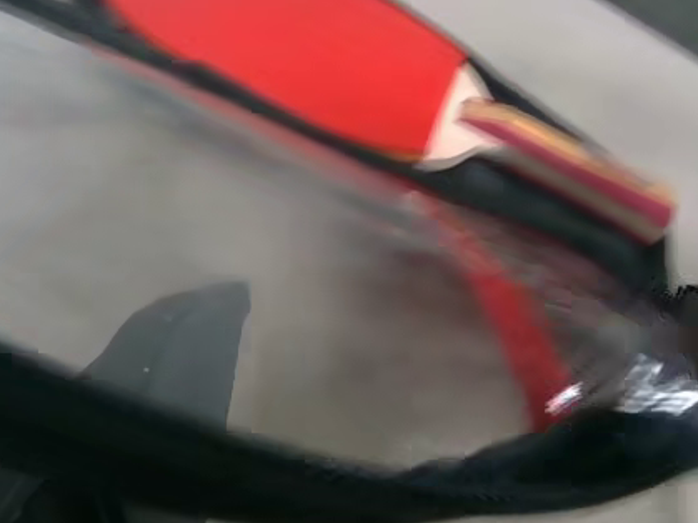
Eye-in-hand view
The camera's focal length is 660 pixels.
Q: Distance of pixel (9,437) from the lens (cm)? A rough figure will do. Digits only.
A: 7
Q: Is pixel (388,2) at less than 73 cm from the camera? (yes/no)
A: yes
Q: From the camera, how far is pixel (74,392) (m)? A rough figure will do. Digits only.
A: 0.07
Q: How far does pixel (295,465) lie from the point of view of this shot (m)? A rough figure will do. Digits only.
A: 0.08
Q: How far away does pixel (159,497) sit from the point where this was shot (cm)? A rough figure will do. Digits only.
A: 7
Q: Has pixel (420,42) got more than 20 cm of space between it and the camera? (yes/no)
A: yes
